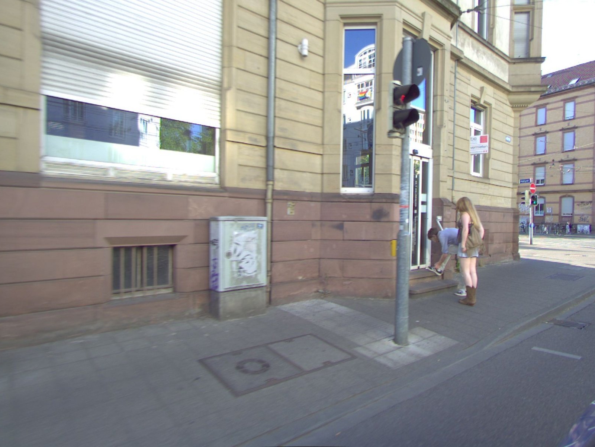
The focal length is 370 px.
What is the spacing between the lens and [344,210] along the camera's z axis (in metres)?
6.41

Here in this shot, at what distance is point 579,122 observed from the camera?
42180mm

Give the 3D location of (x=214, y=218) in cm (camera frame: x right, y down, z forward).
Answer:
(-113, -7, 503)

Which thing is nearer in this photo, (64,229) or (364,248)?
(64,229)

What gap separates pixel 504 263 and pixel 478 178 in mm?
2669

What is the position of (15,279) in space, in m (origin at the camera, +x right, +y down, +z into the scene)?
(-2.93, 0.56, 3.92)

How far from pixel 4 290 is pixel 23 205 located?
854mm

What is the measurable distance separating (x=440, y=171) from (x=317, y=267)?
10.7ft

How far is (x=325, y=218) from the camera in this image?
6.45m

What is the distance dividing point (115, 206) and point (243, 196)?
1769mm

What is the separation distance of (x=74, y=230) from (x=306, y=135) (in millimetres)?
3733

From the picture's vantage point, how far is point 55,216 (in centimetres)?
411

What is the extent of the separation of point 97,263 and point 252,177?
95.4 inches

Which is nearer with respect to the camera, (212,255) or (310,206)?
(212,255)

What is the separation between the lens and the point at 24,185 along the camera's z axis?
3.92 metres

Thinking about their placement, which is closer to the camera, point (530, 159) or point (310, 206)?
point (310, 206)

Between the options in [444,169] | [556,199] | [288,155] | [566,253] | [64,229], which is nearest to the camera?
[64,229]

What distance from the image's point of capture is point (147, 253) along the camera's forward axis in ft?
16.6

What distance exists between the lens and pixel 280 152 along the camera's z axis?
19.7 feet

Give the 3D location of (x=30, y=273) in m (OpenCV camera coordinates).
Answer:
(-2.82, 0.51, 3.99)

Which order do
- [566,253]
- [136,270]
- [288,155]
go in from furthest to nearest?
[566,253] → [288,155] → [136,270]

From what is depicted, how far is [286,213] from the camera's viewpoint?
5979 millimetres

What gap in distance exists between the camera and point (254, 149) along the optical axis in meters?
5.79
